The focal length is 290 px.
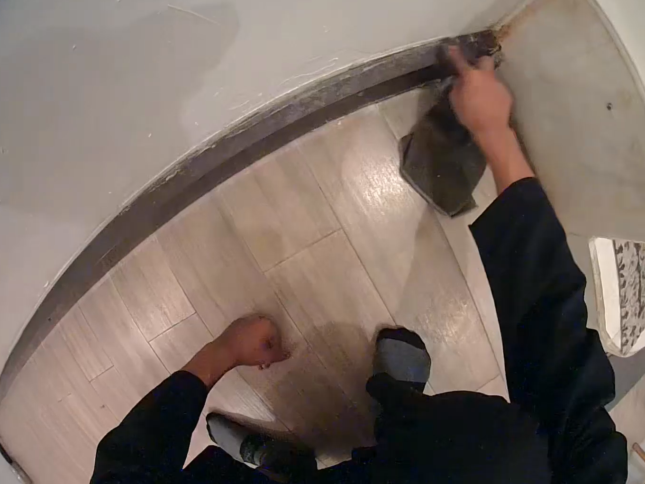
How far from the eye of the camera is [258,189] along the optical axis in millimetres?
461

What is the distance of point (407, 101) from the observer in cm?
44.4

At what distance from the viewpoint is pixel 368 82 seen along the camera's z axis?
0.373 metres

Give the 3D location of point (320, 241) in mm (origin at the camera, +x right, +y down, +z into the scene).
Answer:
(-3, 0, 473)

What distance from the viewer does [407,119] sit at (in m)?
0.451

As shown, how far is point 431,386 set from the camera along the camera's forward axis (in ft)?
1.616

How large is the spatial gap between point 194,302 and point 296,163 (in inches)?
11.70

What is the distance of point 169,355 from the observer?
49.0 cm

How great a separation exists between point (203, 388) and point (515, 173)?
0.477 metres

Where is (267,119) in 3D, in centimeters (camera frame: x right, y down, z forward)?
(-8.0, -17.0, 37.8)

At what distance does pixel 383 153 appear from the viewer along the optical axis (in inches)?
18.11

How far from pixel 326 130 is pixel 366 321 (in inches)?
12.85

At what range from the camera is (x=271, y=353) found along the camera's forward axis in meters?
0.477

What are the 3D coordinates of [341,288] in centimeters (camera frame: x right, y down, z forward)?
(3.1, 7.7, 48.1)

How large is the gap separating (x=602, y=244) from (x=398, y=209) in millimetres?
429

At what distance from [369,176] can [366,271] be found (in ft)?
0.513

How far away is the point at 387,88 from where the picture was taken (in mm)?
445

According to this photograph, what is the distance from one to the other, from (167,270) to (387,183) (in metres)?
0.413
